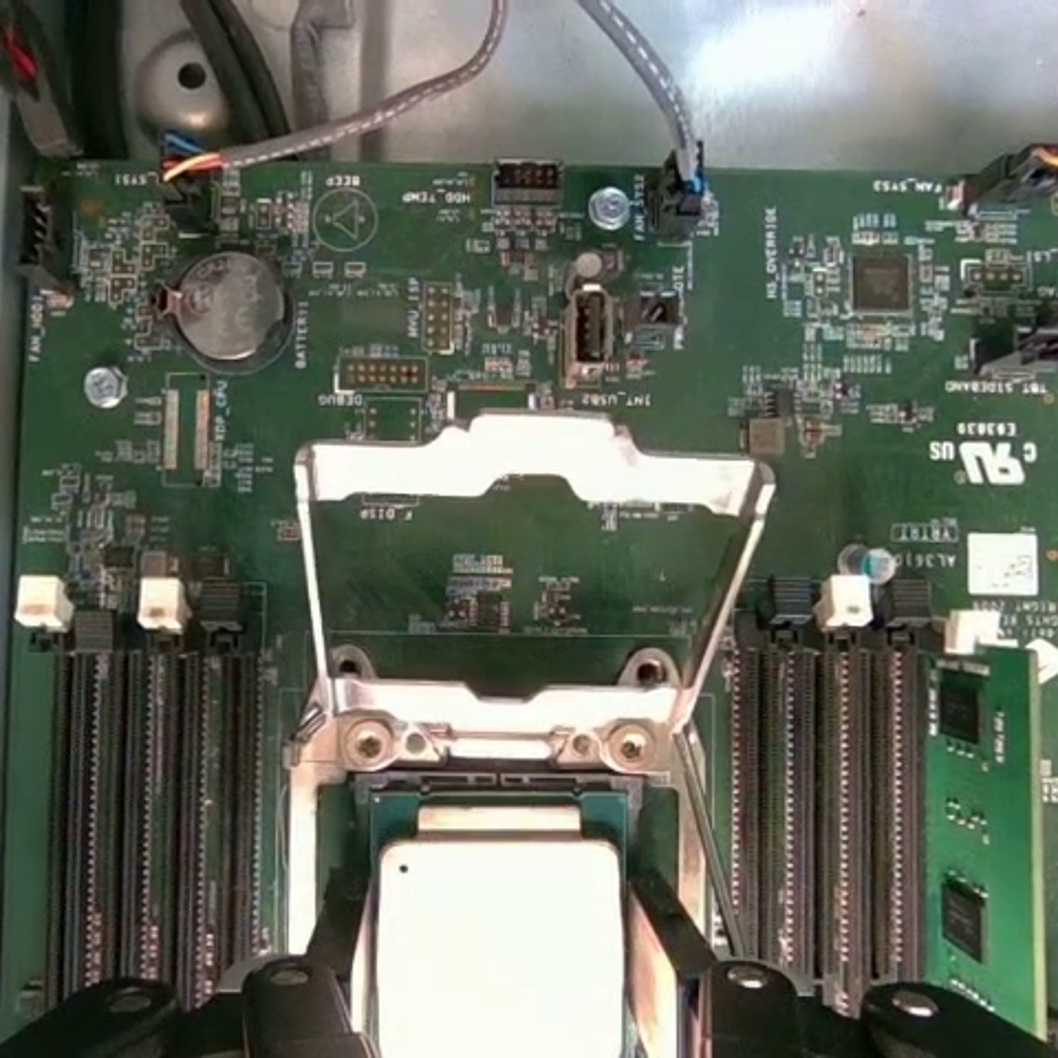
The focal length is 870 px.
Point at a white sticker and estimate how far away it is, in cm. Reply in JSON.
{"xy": [1001, 556], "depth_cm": 16.3}
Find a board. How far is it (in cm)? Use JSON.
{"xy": [810, 336], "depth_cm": 16.5}
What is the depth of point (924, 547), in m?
0.163
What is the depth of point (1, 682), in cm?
15.9
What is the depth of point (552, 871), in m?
0.147
